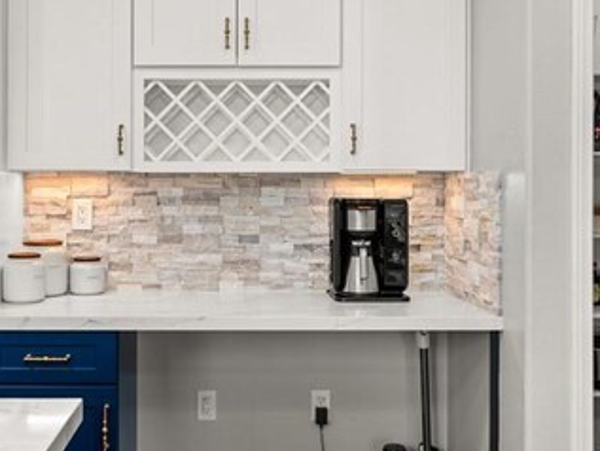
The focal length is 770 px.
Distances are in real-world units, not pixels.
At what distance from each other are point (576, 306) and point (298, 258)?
3.85 feet

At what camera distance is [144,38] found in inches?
111

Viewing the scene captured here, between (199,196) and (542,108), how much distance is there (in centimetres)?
141

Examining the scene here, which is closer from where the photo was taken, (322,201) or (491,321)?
(491,321)

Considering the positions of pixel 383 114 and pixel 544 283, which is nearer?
pixel 544 283

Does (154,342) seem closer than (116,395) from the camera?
No

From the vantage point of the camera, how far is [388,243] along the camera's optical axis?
2.94m

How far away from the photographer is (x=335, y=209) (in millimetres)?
2974

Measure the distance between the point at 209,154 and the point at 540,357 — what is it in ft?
4.43

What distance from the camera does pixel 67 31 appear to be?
2774mm

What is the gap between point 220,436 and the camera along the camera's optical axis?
319 cm

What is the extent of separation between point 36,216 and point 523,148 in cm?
188

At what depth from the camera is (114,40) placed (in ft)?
9.17

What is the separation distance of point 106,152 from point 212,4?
68cm

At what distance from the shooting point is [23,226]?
3.04 metres

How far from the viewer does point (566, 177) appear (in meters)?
2.40

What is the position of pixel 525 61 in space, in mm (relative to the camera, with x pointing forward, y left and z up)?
(2388, -676, 497)

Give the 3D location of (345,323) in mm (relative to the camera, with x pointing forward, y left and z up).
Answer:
(2616, -148, -326)

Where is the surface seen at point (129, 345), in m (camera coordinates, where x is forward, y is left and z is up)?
(2.71, 0.61, -0.43)

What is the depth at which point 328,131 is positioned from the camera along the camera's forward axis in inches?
115

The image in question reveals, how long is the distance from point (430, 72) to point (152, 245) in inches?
51.2
